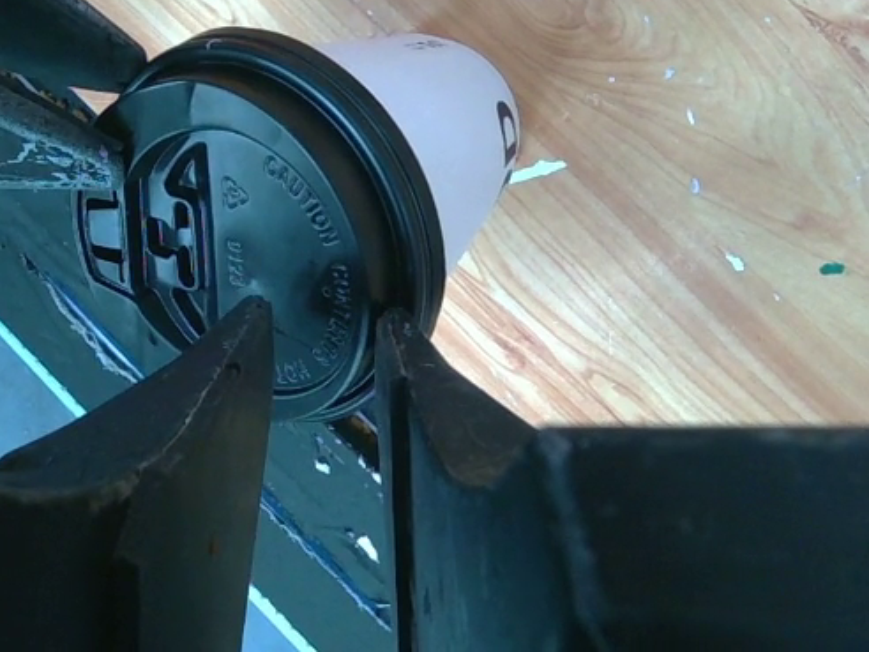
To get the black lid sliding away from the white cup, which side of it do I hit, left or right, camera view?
Right

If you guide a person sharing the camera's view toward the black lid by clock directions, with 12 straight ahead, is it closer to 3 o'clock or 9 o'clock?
9 o'clock

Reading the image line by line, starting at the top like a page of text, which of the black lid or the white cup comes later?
The black lid

